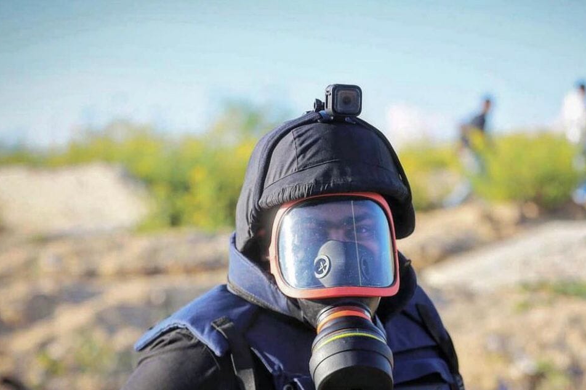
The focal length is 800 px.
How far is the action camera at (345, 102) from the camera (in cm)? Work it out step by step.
Edges: (324, 100), (362, 100)
Actual size ~ 9.7 cm
Size in pixels = 362 - 324 = 38 px
Distance = focal length * actual size / size in pixels = 800 * 9.7 / 38 = 204.2 cm
